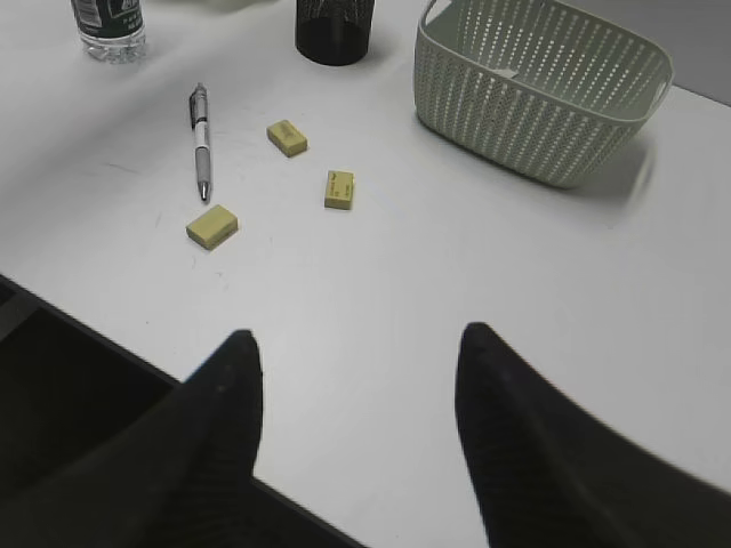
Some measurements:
Which object lies further away from the lens, the yellow eraser located at (217, 223) or the basket? Answer: The basket
How wide do my fingers need to spread to hold the yellow eraser located at (217, 223)? Round it. Answer: 0.03 m
Please determine how far apart the basket located at (564, 59) and the yellow eraser located at (217, 223) are. Round it. Answer: 0.36 m
